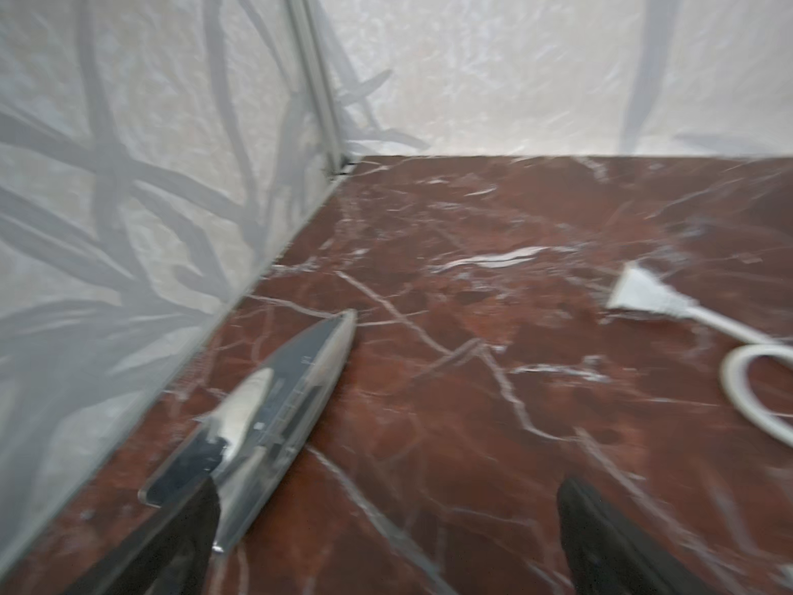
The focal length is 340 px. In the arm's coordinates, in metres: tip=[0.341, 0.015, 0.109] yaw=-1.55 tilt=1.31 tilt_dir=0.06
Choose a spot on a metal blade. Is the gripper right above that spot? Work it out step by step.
Metal blade: at (292, 388)
Where the gripper would land: (417, 582)
Offset right in the picture: about -0.074 m
Offset up in the picture: about 0.096 m
Picture right, in the arm's axes = (cos(yaw), sin(yaw)) = (cos(-1.55), sin(-1.55)) = (0.021, -1.000)
Picture up, in the arm's axes = (-sin(yaw), cos(yaw)) = (1.000, 0.021)
Move = offset right * picture right + offset up * picture up = -0.074 * (0.021, -1.000) + 0.096 * (1.000, 0.021) = (0.094, 0.076) m
New position = tip + move = (0.341, 0.015) + (0.094, 0.076) = (0.435, 0.091) m
Distance to move = sqrt(0.094^2 + 0.076^2) = 0.121 m
Lined up (within 0.02 m)? 0.121 >= 0.02, so no
